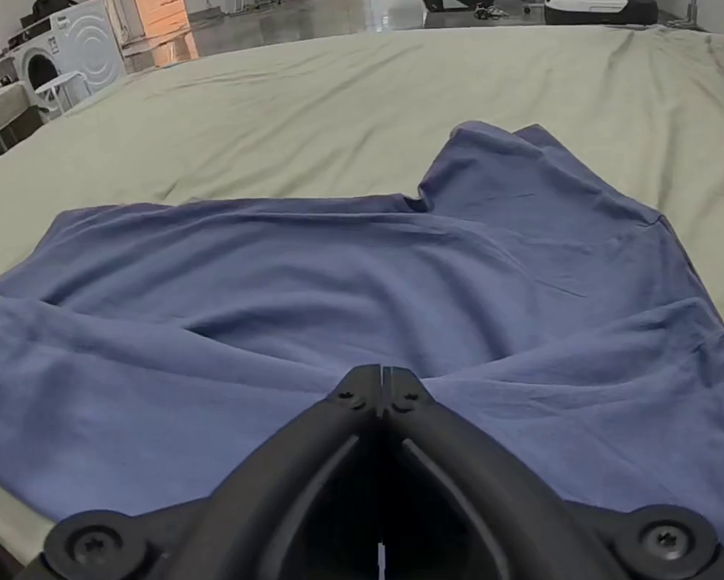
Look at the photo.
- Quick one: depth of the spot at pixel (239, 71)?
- approximately 82.7 centimeters
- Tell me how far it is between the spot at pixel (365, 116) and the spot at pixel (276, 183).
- approximately 17.8 centimeters
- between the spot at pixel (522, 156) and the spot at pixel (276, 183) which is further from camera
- the spot at pixel (276, 183)
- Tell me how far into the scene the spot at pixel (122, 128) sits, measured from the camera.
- approximately 69.5 centimeters
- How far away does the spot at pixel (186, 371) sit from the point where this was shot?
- approximately 26.3 centimeters
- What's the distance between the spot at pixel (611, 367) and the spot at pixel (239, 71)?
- approximately 92.5 centimeters
